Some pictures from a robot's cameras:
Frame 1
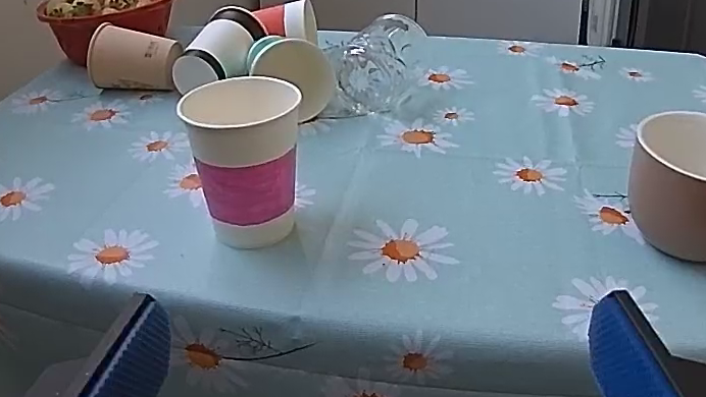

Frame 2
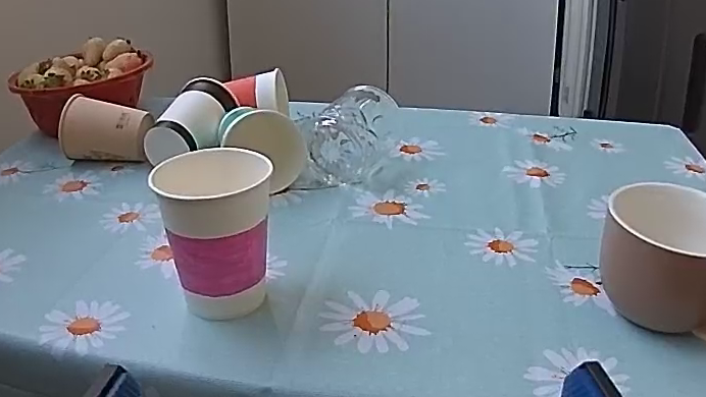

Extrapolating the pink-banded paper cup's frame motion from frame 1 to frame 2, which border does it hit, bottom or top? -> bottom
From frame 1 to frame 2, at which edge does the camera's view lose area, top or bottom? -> bottom
